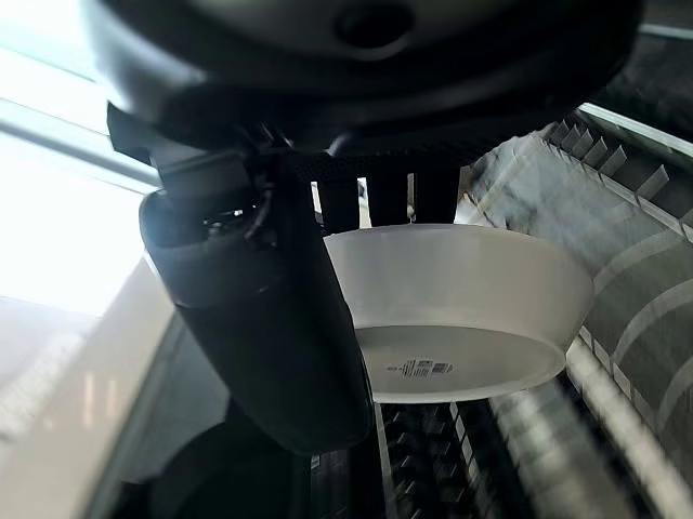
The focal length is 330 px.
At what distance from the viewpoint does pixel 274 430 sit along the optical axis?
0.267ft

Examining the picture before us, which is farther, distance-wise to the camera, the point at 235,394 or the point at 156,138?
the point at 235,394

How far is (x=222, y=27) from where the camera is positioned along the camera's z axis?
0.041 metres

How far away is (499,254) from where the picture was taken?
10.6cm

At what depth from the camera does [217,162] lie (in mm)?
55

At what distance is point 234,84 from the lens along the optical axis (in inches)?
1.78

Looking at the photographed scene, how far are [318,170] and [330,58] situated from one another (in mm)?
38

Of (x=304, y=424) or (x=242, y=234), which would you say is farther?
(x=304, y=424)

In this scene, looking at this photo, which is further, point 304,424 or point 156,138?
point 304,424

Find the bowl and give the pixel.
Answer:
(467,308)

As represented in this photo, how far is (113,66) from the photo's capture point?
4.5cm

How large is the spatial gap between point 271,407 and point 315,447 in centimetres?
1.9

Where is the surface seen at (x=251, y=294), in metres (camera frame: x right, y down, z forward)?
(-0.017, 0.004, 0.059)

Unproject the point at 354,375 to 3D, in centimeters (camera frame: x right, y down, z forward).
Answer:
(0.2, 2.5, 7.8)

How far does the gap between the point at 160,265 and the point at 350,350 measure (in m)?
0.043

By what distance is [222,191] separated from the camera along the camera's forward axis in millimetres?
57

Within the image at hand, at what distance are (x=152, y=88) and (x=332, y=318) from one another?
4.9 centimetres

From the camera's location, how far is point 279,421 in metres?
0.079
